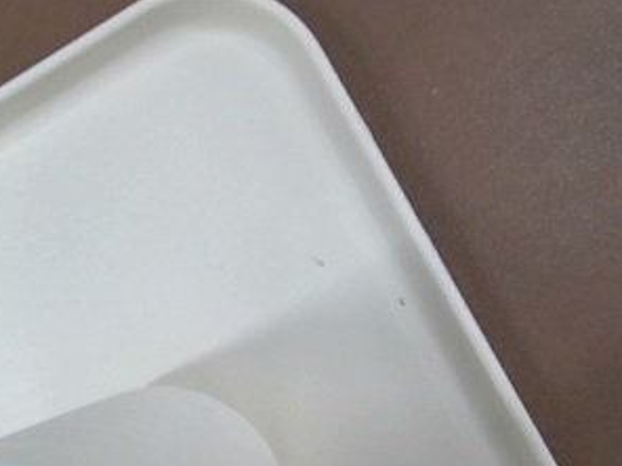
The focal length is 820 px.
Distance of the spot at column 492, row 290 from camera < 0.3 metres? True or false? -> true
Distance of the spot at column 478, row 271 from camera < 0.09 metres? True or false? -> false
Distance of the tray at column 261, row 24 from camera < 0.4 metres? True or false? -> true
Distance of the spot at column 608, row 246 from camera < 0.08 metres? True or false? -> false
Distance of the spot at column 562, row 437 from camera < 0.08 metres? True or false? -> false
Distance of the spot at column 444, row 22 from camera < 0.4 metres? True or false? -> true
